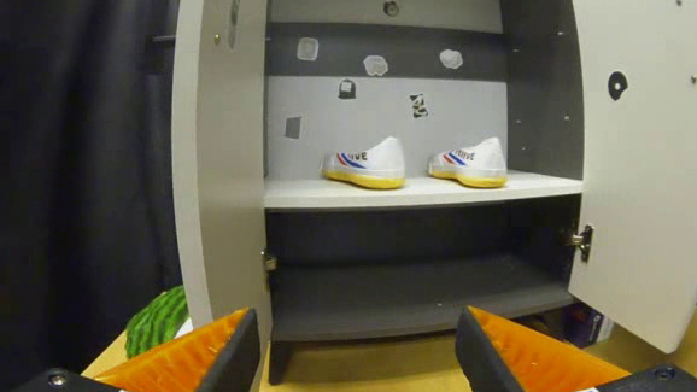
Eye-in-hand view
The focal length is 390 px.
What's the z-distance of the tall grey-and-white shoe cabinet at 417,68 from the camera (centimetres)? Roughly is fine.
73 centimetres
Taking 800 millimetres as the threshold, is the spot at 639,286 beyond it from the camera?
no
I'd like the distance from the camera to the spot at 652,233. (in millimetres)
355 millimetres
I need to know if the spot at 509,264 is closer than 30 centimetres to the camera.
no
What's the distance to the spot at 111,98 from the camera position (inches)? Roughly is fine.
30 inches
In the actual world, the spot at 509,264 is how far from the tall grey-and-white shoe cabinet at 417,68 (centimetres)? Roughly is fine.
47 centimetres
